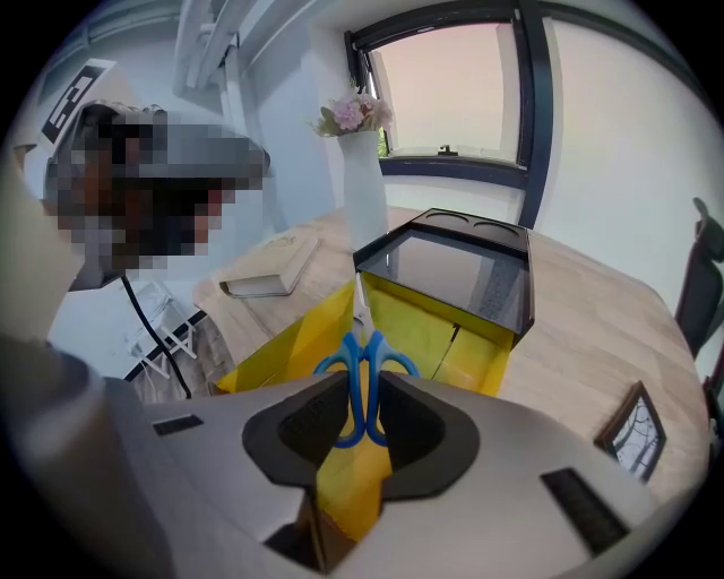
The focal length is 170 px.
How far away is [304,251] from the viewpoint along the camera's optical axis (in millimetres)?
362

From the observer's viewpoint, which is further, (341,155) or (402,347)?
(341,155)

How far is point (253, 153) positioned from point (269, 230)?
55.09 inches

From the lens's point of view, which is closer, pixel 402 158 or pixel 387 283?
pixel 387 283

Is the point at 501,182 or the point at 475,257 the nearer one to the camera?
the point at 475,257

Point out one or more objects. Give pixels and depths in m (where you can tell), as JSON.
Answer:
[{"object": "scissors", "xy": [365, 362]}, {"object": "black container", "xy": [454, 267], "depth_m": 0.200}, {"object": "yellow tray", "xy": [454, 334], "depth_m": 0.188}]

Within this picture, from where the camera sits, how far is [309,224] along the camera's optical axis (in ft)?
2.010

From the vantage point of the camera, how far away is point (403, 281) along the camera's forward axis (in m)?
0.191

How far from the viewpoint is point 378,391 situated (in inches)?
4.02

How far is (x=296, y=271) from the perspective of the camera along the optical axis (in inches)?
12.78

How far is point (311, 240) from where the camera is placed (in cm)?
40.1

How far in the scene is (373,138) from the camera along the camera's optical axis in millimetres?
245

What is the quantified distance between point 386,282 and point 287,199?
1.258m

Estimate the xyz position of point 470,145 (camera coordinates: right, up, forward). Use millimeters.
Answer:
(587, 792, 687)

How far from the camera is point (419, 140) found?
0.834 metres

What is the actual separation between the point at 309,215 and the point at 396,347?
1209 millimetres

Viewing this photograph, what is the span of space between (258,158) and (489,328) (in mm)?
248

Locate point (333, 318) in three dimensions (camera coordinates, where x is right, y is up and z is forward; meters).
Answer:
(-0.041, -0.040, 0.222)
